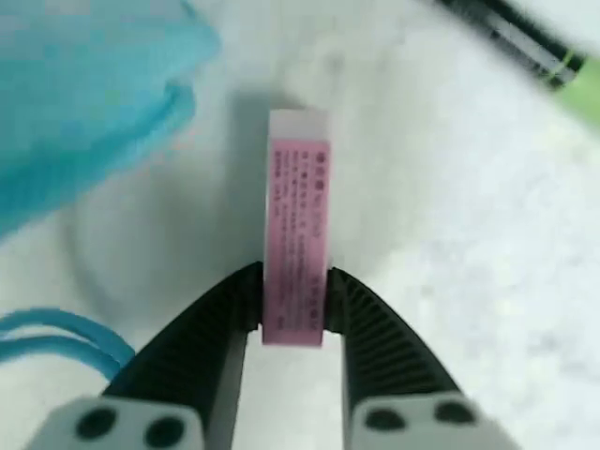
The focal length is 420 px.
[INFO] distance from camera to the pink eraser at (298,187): 11 cm
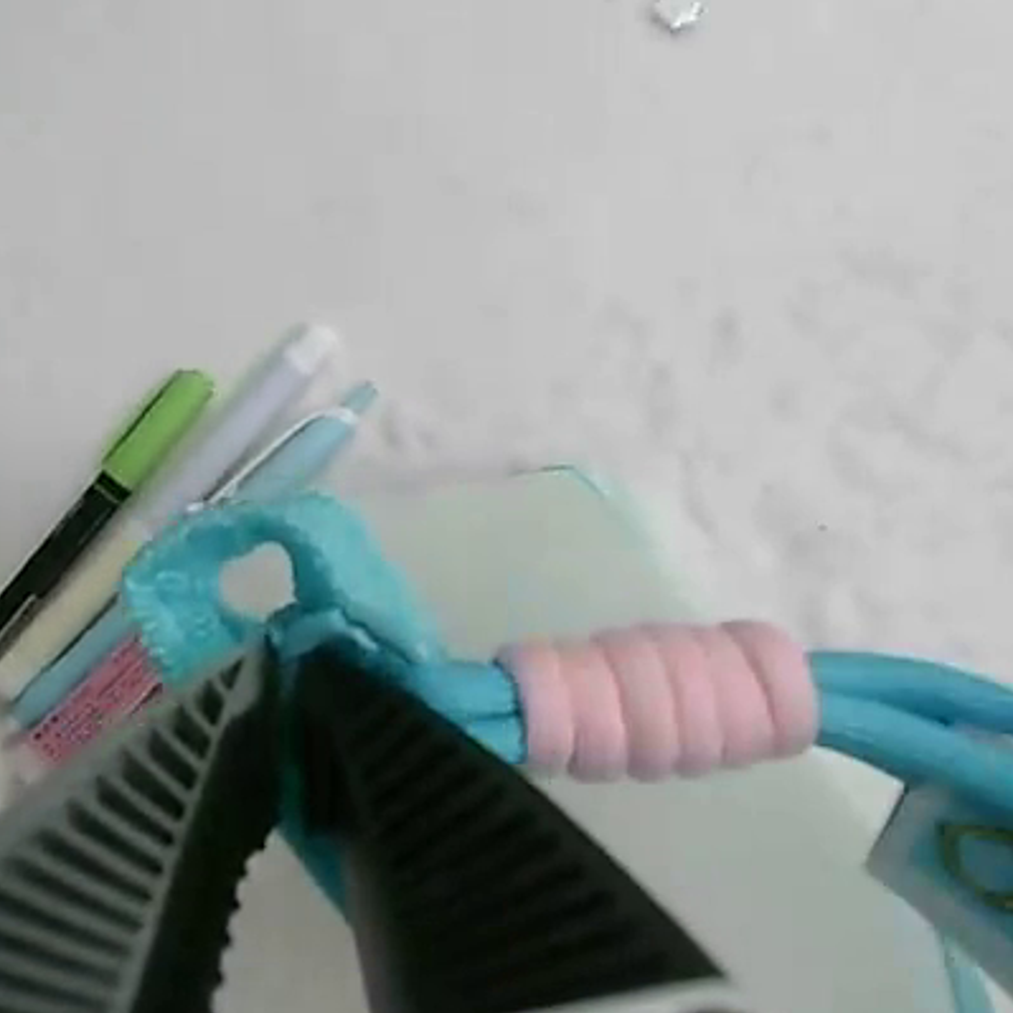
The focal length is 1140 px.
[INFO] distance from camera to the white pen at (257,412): 32 cm
